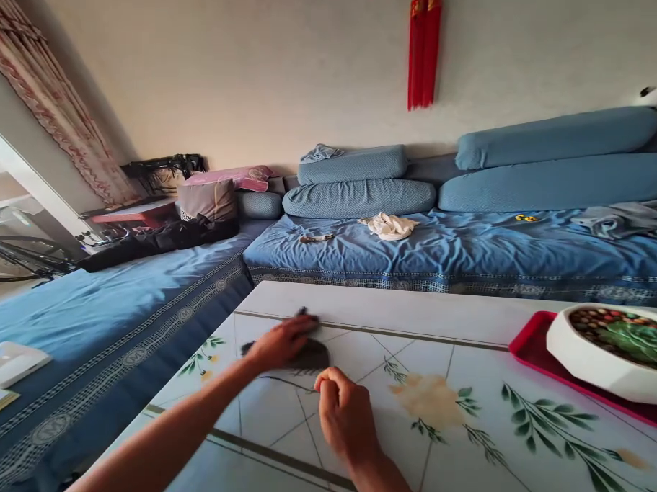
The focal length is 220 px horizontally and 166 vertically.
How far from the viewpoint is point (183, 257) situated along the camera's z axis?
109.4cm

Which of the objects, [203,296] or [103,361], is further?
[203,296]

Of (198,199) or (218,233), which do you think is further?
(198,199)

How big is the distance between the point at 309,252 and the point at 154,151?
1843 millimetres

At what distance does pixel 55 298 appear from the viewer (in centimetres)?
89.2

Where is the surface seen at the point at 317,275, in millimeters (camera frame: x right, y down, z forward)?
(-57, 181, 1033)

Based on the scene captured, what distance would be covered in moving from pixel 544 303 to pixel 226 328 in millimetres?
734

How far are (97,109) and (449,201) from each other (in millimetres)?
2620

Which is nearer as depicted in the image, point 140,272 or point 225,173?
point 140,272

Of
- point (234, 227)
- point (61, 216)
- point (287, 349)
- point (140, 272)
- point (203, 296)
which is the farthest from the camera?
point (61, 216)

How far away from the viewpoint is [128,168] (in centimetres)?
192.2

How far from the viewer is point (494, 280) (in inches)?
34.24

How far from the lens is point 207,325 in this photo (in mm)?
888

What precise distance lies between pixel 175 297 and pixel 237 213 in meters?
0.844

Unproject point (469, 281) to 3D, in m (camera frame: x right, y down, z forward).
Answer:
(0.510, 0.173, 0.890)

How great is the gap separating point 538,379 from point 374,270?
0.585 metres

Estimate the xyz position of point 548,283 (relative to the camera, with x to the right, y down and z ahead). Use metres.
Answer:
(0.727, 0.167, 0.838)

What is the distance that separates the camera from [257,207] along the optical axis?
144.7 centimetres

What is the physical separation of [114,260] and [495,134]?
84.15 inches

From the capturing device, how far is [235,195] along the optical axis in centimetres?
142.3

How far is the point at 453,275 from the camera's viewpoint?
0.884 meters

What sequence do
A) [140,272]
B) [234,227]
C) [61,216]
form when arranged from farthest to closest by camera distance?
1. [61,216]
2. [234,227]
3. [140,272]

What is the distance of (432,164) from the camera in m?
1.269
